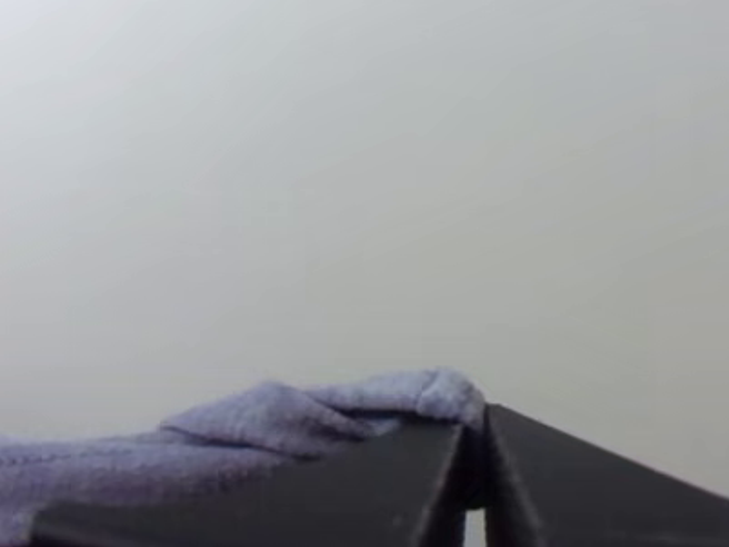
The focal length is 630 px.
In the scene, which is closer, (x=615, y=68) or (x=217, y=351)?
(x=615, y=68)

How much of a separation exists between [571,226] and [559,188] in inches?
1.12

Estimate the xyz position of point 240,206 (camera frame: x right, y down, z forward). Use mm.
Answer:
(-94, -50, 466)

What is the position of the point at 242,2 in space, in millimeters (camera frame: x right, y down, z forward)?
(-104, -212, 460)

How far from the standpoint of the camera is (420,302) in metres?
0.444

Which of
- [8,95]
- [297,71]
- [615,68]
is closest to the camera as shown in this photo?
[615,68]

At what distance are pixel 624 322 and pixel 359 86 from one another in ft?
0.848

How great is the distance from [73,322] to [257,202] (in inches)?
7.78

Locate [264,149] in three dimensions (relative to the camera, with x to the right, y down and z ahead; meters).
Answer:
(-0.077, -0.092, 0.461)

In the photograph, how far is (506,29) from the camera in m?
0.420

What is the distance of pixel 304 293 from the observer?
0.460m

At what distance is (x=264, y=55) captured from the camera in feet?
1.504

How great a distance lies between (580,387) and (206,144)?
336 mm

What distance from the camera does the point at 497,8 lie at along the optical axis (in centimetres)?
42.1

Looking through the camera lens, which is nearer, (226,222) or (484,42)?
(484,42)

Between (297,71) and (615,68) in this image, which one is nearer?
(615,68)

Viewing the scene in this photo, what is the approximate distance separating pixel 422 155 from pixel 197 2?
23.0cm

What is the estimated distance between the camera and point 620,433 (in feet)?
1.375

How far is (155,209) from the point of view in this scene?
47.9cm

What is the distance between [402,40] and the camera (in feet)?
1.435

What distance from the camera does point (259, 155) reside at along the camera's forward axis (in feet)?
1.516

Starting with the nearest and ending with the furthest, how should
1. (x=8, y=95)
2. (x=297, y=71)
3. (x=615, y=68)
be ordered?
(x=615, y=68), (x=297, y=71), (x=8, y=95)

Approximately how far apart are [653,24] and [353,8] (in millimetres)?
225
